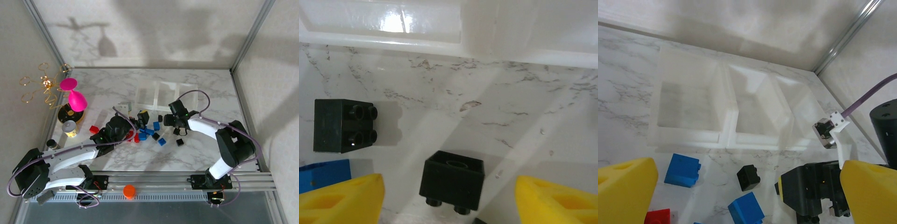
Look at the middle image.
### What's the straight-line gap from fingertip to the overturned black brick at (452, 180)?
0.4 cm.

